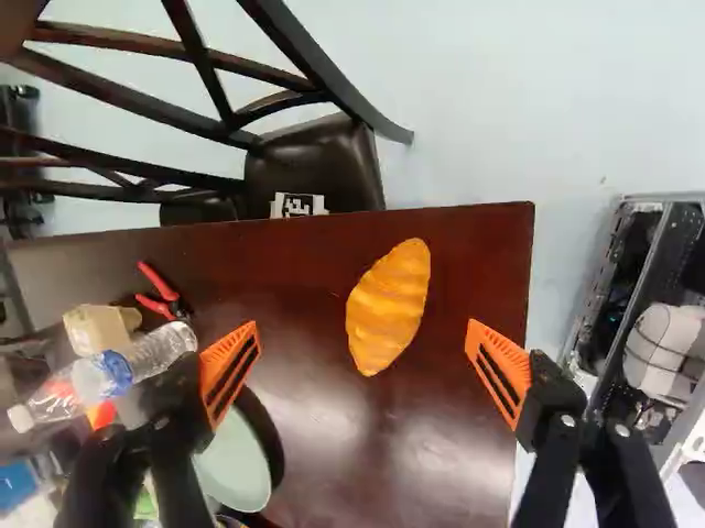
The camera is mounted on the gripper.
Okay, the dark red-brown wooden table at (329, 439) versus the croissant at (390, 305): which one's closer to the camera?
The croissant.
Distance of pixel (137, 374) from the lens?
32.8 cm.
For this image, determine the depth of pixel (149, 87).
130.2 cm.
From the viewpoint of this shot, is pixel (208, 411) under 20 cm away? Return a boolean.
True
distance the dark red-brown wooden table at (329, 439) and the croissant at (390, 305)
23.4 cm.
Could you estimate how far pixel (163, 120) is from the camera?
50.2 cm.
